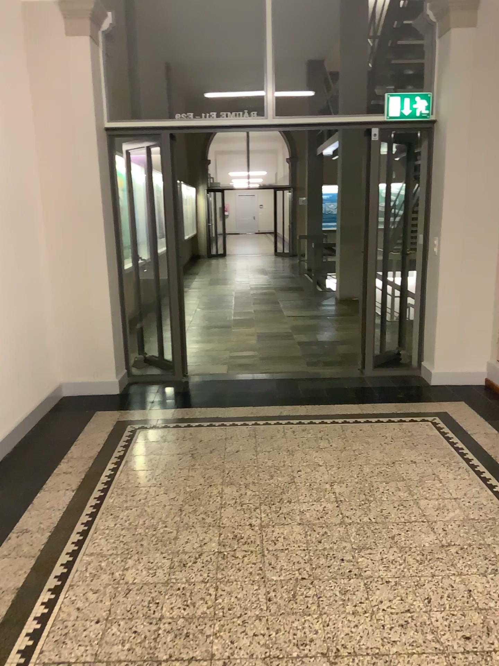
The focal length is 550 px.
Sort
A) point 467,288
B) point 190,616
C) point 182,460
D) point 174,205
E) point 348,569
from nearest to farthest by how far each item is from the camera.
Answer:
1. point 190,616
2. point 348,569
3. point 182,460
4. point 467,288
5. point 174,205

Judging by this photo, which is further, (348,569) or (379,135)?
(379,135)

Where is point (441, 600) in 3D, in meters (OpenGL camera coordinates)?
(0.74, -1.06, -2.13)

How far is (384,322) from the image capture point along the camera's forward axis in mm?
4859

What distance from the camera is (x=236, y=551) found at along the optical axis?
245cm

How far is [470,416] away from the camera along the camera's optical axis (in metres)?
3.93

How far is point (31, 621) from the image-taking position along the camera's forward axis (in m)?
2.06

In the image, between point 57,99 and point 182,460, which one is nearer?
point 182,460

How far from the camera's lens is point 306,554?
95.6 inches

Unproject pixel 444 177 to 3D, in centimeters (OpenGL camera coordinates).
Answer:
(154, 117, -434)

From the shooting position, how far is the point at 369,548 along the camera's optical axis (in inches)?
96.8

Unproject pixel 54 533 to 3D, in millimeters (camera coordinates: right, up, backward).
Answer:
(-916, -981, -2615)

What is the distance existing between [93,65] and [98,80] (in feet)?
0.35

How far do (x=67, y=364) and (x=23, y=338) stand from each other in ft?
2.62

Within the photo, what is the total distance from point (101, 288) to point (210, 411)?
132 cm

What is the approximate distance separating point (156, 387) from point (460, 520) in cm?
265

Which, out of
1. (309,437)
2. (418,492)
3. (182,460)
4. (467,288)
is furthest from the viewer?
(467,288)

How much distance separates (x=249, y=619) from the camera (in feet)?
6.72

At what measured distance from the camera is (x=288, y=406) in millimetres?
4270

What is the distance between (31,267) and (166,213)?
131cm

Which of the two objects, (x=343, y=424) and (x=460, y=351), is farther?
(x=460, y=351)

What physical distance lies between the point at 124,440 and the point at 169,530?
1.17 meters

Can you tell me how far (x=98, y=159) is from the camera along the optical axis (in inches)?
167
